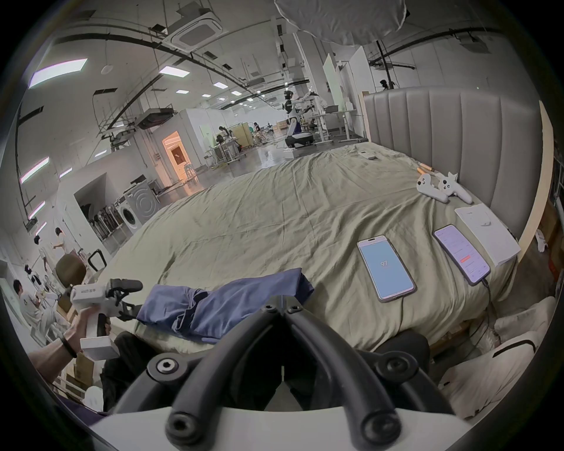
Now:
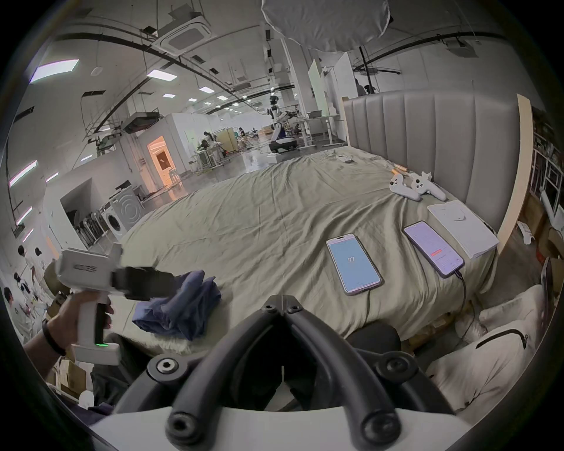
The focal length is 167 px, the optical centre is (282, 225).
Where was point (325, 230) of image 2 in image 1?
[356, 231]
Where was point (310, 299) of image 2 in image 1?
[343, 305]
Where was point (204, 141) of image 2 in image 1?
[219, 136]
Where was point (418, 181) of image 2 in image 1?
[445, 181]
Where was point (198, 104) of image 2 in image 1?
[212, 99]
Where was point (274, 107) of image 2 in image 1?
[289, 102]
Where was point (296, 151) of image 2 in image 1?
[313, 146]
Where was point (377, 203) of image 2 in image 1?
[406, 204]
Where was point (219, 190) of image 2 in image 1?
[237, 185]
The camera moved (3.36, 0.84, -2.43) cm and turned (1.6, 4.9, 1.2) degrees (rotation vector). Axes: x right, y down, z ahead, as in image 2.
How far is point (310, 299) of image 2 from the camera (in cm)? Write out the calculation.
In image 1: (343, 305)
Lens distortion: too large to triangulate
Depth by eye ~ 27.5 cm
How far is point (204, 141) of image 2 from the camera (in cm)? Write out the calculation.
In image 1: (219, 136)
Lens distortion: too large to triangulate
Depth by eye ~ 539.3 cm
